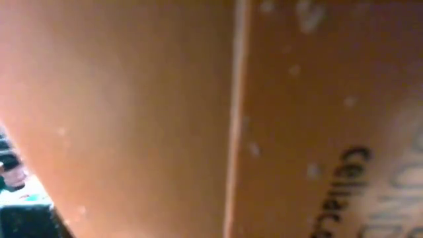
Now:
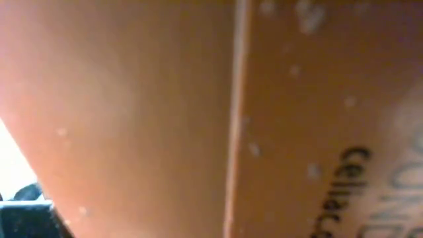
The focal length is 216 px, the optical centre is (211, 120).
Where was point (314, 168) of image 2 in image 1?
on the gripper
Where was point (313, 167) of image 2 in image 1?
on the gripper
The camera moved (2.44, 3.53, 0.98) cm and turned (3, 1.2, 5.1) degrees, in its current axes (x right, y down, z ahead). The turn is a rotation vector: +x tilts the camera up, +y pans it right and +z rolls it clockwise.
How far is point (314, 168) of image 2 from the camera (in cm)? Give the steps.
Same point in image 1: it moves with the camera, so can't triangulate
Estimated depth: about 4.2 cm
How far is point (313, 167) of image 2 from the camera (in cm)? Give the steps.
Same point in image 1: it moves with the camera, so can't triangulate
Estimated depth: about 4.2 cm
